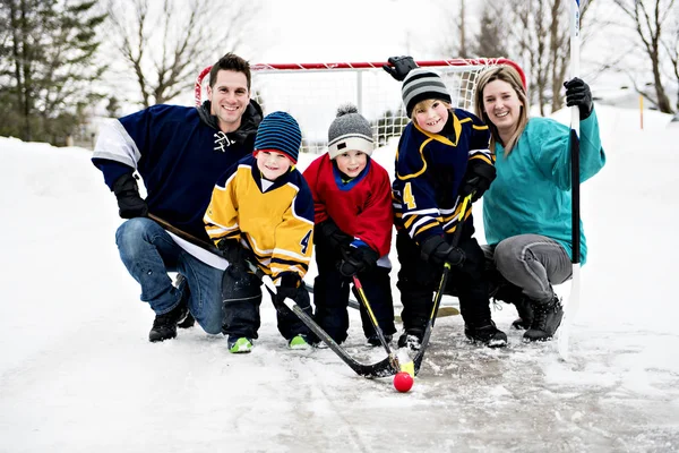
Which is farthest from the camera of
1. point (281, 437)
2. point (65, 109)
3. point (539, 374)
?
point (65, 109)

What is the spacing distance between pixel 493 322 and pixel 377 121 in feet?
6.01

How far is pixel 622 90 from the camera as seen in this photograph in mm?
19656

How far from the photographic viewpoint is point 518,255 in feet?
9.43

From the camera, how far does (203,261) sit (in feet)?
10.2

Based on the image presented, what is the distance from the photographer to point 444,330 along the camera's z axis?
128 inches

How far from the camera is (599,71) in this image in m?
17.2

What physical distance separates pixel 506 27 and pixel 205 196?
16.7 meters

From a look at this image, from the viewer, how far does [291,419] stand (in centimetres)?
197

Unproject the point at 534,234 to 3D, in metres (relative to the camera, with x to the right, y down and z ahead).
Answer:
(0.91, 0.04, 2.99)

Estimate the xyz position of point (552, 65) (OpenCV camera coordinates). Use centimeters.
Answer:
(544, -411, 1628)

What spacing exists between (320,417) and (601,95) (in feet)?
65.5

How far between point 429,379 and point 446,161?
1.00 m

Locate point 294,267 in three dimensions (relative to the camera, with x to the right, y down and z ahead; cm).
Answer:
(-19, 18, 275)

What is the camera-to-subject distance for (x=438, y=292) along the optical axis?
9.25ft

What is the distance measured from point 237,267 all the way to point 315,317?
1.47 feet

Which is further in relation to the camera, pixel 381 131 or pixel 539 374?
pixel 381 131

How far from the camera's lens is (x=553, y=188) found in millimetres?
3062

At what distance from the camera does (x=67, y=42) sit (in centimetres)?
2128

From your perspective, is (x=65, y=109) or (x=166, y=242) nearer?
(x=166, y=242)

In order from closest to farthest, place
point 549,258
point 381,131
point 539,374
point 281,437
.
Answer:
point 281,437, point 539,374, point 549,258, point 381,131

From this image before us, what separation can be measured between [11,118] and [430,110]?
20322mm

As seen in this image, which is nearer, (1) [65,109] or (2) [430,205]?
(2) [430,205]
